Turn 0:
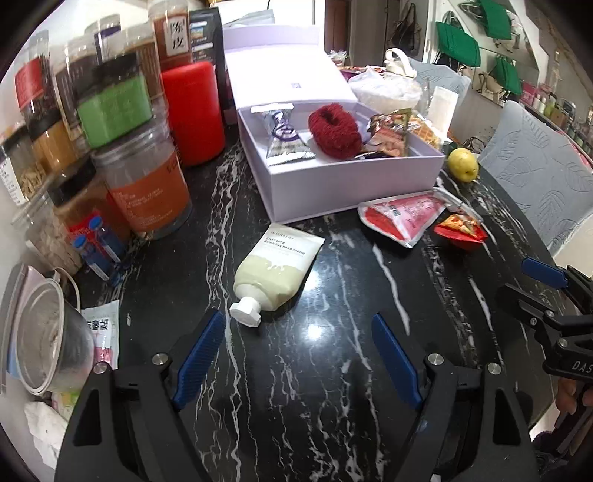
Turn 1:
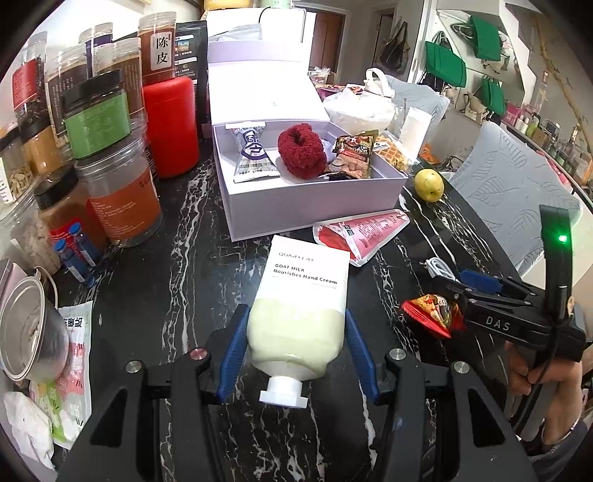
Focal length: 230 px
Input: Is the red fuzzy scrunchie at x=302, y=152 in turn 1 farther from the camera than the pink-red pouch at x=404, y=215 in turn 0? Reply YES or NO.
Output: YES
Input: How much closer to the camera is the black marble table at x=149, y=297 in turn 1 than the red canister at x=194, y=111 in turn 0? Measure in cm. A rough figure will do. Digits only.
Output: 6
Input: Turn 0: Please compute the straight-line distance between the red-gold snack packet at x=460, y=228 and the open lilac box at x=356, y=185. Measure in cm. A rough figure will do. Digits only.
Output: 11
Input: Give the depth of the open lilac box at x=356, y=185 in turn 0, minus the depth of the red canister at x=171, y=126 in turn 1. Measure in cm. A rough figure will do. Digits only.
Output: -4
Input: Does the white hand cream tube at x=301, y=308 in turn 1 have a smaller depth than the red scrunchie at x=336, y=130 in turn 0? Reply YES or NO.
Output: YES
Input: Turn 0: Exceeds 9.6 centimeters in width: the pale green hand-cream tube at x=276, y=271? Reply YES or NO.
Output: NO
